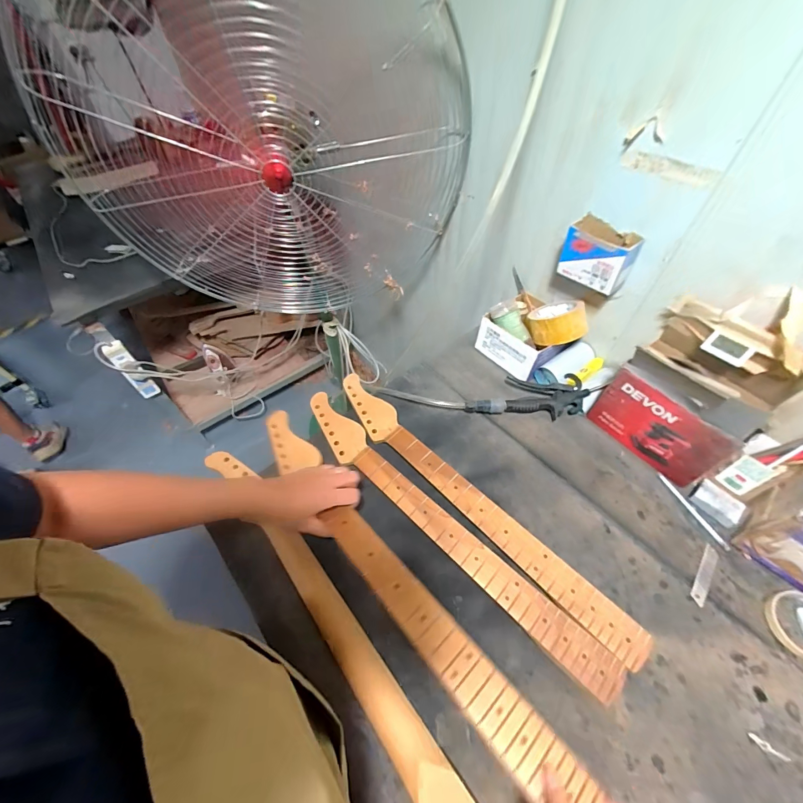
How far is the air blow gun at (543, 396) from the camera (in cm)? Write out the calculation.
Edge pixels: (465, 404), (584, 412)
Actual size ≈ 23.9 cm
Size in pixels = √((584 − 465)² + (412 − 404)²) = 119 px
Focal length ≈ 360 px
Depth = focal length × actual size ÷ size in pixels = 360 × 23.9 ÷ 119 = 72.3 cm
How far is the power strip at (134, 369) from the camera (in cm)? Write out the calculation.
Edge pixels: (105, 343), (156, 396)
Actual size ≈ 24.6 cm
Size in pixels = √((156 − 105)² + (396 − 343)²) = 74 px
Depth = focal length × actual size ÷ size in pixels = 360 × 24.6 ÷ 74 = 119.7 cm
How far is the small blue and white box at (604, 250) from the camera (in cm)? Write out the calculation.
Edge pixels: (564, 240), (630, 269)
Actual size ≈ 12.8 cm
Size in pixels = √((630 − 564)² + (269 − 240)²) = 72 px
Depth = focal length × actual size ÷ size in pixels = 360 × 12.8 ÷ 72 = 64.0 cm
